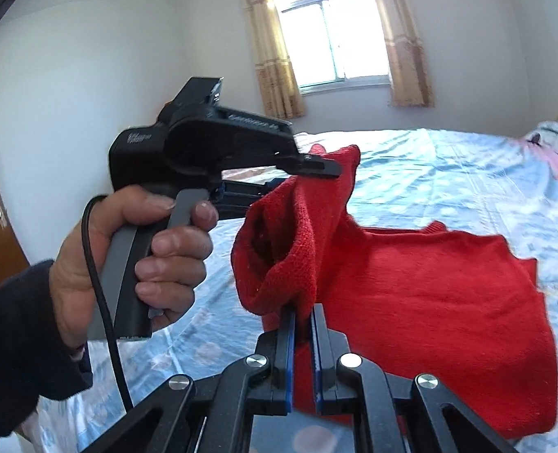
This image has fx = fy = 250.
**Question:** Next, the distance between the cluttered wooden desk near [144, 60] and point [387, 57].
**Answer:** not in frame

**Question:** Is there a blue polka-dot sheet in view? True or false?
**Answer:** true

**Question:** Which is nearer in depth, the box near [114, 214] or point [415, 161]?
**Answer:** not found

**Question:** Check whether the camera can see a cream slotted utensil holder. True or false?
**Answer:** false

**Question:** i need the depth for the small red knitted garment near [439, 291]
**Answer:** around 17.0 cm

